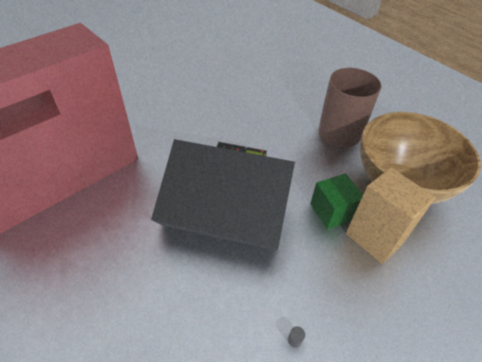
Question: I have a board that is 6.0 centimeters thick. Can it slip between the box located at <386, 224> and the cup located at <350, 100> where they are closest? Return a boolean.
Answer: true

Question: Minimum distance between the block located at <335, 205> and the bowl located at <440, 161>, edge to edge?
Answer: 2.4 centimeters

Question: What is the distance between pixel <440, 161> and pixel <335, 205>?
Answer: 18.5 centimeters

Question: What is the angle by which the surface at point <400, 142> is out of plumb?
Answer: 35 deg

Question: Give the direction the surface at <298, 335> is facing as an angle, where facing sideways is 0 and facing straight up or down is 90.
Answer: 90 deg

